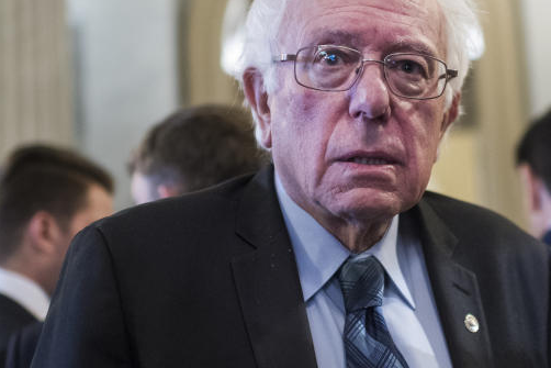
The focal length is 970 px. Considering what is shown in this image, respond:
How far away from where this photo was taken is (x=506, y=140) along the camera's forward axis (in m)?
10.4

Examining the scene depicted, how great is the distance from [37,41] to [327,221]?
14.6 ft

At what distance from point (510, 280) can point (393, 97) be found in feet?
1.51

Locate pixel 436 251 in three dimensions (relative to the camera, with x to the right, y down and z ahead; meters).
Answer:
(0.33, 0.14, 1.99)

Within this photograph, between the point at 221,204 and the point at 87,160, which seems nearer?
the point at 221,204

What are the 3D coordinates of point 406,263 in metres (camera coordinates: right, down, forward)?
(0.27, 0.17, 2.02)

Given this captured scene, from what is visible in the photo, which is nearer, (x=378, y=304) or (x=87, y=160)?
(x=378, y=304)

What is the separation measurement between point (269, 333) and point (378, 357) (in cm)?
21

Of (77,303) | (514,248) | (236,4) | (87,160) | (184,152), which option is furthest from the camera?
(236,4)

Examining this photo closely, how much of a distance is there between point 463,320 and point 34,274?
72.7 inches

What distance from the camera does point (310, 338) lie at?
175 cm

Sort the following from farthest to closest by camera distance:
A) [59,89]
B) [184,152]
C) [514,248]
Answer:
1. [59,89]
2. [184,152]
3. [514,248]

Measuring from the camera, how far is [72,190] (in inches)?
137

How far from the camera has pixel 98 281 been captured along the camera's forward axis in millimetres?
1744

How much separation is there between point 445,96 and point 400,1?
0.85ft

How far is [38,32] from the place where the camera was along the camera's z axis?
604 centimetres

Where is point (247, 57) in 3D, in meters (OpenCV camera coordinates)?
(-0.06, -0.28, 2.21)

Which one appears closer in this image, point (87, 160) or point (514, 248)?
point (514, 248)

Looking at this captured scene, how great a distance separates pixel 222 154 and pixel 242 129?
12 centimetres

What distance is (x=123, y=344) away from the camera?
1.72m

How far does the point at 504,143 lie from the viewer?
1039 centimetres

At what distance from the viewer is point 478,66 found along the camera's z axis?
10.6 m

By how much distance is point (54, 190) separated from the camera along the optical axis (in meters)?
3.46
